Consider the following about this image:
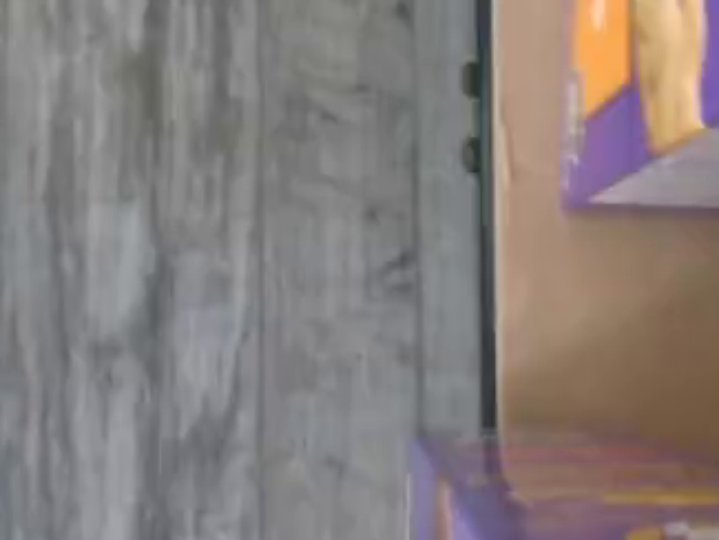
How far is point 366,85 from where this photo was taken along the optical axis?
397mm

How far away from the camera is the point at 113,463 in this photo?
15.34 inches

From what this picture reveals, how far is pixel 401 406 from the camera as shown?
39.3cm

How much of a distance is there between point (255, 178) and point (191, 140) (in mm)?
22

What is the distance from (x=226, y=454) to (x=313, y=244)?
6.6 cm

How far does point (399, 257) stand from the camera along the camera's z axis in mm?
395

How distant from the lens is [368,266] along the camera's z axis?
1.294 feet

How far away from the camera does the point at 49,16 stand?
39.6cm

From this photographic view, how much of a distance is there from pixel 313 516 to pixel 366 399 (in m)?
0.037

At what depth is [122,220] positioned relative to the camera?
0.393 meters

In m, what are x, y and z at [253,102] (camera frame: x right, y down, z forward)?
(-0.032, -0.050, 0.396)

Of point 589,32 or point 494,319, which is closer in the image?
point 589,32

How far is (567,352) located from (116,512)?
0.475 feet

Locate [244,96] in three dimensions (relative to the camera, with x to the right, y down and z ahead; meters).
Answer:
(-0.034, -0.052, 0.396)

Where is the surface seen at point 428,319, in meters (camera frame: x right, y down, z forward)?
(0.020, 0.015, 0.394)

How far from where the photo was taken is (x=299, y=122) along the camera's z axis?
396 millimetres

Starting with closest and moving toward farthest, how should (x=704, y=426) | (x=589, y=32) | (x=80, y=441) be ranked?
(x=589, y=32), (x=704, y=426), (x=80, y=441)

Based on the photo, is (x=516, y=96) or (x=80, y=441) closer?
(x=516, y=96)

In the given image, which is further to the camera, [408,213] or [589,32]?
[408,213]

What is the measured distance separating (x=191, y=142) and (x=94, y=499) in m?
0.107

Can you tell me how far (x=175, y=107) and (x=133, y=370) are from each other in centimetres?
7.9

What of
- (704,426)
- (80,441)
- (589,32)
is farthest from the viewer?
(80,441)

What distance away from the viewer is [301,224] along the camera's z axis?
0.395 m
